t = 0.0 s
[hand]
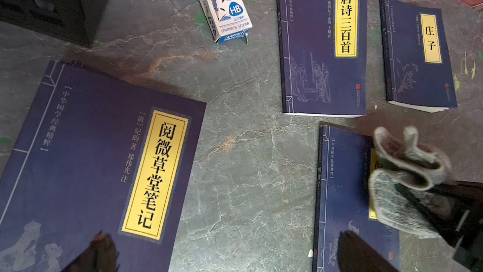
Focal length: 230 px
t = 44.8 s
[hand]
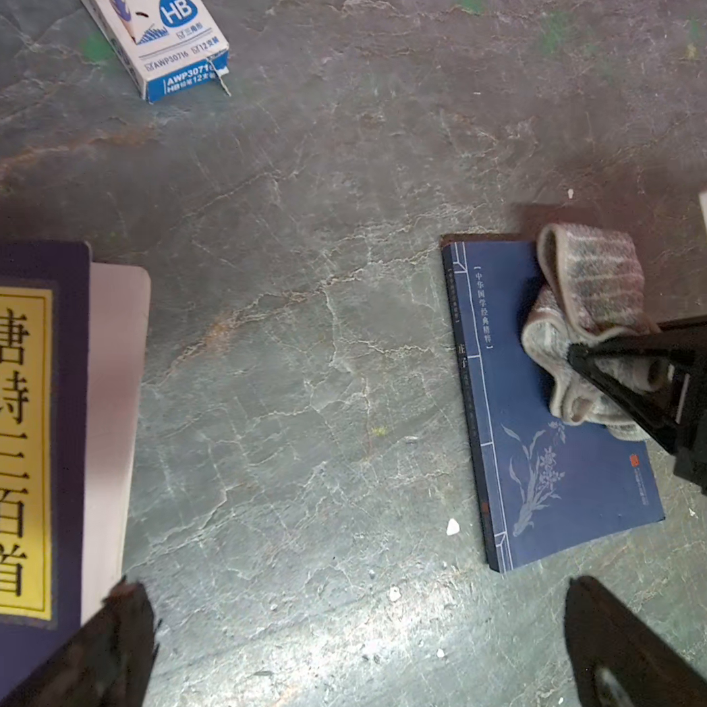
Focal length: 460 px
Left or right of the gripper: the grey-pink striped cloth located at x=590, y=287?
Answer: right
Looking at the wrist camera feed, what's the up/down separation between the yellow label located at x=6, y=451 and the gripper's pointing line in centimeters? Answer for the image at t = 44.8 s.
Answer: 0.1 up
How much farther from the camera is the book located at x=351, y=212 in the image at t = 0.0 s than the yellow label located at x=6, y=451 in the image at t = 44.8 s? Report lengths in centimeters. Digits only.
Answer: 17.3
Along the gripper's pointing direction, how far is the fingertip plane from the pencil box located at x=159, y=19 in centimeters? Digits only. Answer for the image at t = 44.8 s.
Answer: 20.4
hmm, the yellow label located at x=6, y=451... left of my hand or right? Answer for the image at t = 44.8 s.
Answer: left
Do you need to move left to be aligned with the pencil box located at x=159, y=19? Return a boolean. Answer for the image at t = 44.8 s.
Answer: True
